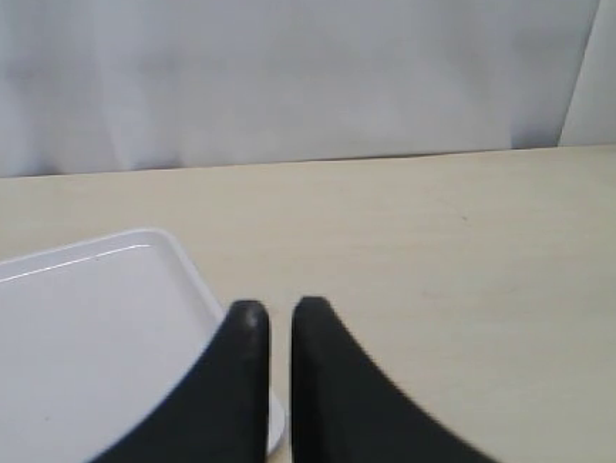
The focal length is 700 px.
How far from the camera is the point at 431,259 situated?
55.4 cm

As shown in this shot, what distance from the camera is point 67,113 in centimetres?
65.7

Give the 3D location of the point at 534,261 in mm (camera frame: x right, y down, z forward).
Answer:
(171, 22, 553)

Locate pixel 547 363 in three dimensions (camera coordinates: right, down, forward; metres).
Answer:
(0.146, 0.081, 0.453)

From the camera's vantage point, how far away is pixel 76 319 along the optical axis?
0.48m

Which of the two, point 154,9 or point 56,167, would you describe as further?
point 56,167

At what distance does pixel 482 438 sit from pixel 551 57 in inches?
16.87

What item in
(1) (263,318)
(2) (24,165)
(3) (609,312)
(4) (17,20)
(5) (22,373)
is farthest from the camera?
(2) (24,165)

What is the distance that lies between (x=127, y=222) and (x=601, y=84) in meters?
0.48

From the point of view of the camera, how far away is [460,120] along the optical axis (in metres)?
0.72

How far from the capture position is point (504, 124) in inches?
28.60

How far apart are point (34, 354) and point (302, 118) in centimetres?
35.3

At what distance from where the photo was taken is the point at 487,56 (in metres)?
0.68

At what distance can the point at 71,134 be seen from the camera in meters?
0.67

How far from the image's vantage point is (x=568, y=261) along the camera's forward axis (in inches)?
21.86

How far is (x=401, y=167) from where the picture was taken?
70.2 centimetres

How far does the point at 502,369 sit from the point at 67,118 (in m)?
0.45

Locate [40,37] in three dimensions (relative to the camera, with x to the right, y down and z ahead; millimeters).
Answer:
(-242, -175, 613)

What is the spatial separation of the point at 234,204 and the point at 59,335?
21.5 cm

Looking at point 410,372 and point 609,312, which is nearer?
point 410,372

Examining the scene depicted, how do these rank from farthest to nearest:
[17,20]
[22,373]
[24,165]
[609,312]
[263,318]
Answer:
[24,165]
[17,20]
[609,312]
[22,373]
[263,318]

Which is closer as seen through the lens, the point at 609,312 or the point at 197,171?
the point at 609,312

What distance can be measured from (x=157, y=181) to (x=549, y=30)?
402 millimetres
